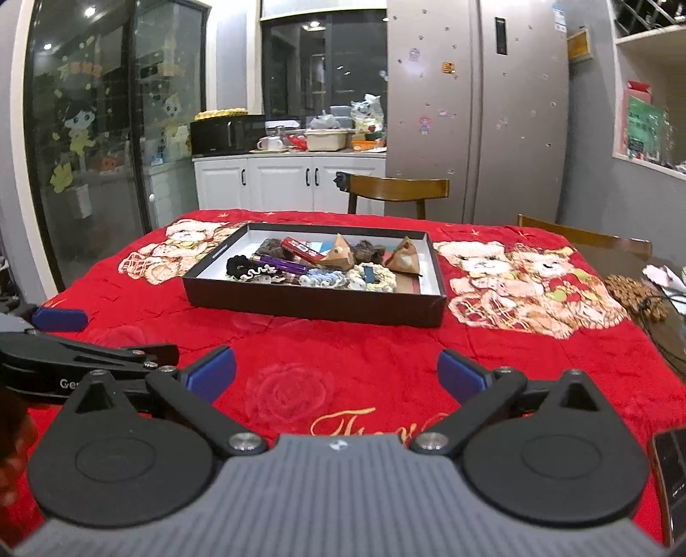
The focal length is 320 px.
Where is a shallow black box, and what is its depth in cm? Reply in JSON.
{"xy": [206, 285], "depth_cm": 37.2}
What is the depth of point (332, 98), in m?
2.12
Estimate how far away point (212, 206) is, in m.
2.16
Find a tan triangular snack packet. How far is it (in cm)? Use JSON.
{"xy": [403, 260], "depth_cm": 44.0}
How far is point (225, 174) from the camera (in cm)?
202.2
